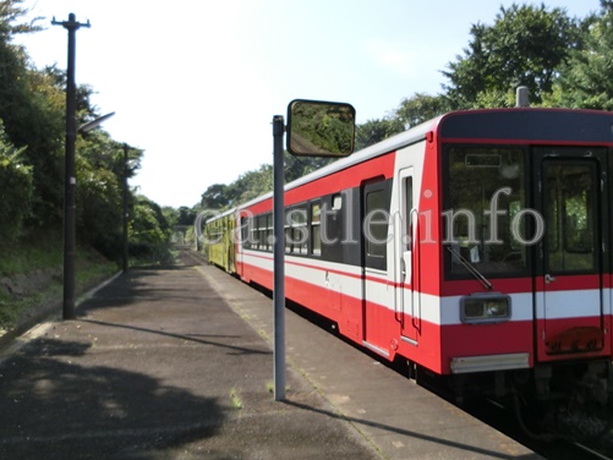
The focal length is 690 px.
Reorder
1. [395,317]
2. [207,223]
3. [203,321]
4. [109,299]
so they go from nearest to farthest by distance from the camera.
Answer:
[395,317], [203,321], [109,299], [207,223]

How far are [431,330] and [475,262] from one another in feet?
2.29

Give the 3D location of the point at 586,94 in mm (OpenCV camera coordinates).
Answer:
(9566, -4626, 22769)

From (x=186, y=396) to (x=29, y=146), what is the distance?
61.5ft

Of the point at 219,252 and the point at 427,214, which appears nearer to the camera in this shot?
the point at 427,214

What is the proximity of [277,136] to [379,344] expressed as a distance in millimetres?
2554

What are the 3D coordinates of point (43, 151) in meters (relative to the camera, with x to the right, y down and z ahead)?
(-8.95, -2.71, 24.53)

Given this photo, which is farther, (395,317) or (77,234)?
(77,234)

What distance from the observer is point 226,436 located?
5.75 meters

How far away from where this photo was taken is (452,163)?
226 inches

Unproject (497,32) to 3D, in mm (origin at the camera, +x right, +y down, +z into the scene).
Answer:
(9599, -9949, 33890)

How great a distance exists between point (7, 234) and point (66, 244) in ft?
9.42

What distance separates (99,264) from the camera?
32.6m

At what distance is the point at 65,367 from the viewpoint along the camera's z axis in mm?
8833

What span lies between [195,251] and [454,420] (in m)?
76.1

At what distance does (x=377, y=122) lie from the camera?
2238 inches

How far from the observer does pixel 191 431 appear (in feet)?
19.4

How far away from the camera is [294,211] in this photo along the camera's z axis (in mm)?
12263

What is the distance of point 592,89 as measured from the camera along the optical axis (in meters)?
22.7

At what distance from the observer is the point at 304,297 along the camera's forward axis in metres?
11.8

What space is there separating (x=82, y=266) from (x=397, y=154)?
982 inches

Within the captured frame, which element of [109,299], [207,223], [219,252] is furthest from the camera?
[207,223]

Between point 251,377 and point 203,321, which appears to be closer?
point 251,377
